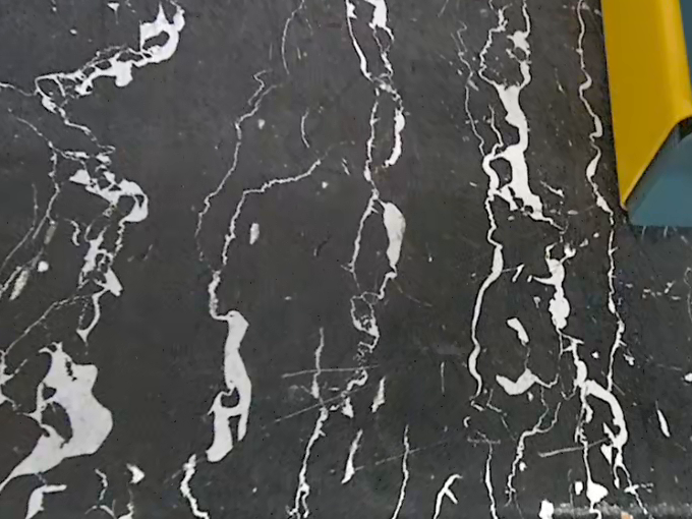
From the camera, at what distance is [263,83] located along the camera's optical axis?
312 millimetres

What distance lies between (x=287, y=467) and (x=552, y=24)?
0.219 metres

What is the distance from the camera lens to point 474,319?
0.885ft

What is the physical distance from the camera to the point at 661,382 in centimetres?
25.5

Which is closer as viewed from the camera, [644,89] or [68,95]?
[644,89]

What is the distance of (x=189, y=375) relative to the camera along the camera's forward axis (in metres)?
0.270

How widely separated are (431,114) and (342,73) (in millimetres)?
41

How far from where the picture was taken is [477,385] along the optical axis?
26.0cm

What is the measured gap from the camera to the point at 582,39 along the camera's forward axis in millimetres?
315

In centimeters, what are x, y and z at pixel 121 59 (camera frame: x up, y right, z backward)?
(7.4, -8.4, -31.9)

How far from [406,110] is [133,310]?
0.131 metres

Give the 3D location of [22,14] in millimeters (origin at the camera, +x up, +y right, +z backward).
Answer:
(89, -121, -327)

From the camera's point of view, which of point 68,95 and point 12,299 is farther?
point 68,95

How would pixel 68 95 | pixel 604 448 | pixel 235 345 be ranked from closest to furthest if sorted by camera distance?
pixel 604 448
pixel 235 345
pixel 68 95

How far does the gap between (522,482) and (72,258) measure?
0.601ft

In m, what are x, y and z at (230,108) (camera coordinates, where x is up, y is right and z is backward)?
(0.056, -0.042, -0.308)

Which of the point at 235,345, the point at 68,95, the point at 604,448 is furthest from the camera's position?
the point at 68,95

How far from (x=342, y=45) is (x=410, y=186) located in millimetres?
69

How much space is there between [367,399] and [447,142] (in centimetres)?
10.9

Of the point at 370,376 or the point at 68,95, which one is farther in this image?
the point at 68,95

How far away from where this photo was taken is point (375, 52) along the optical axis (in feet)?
1.036

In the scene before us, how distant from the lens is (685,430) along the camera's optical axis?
0.247m

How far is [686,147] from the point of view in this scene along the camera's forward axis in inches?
8.70
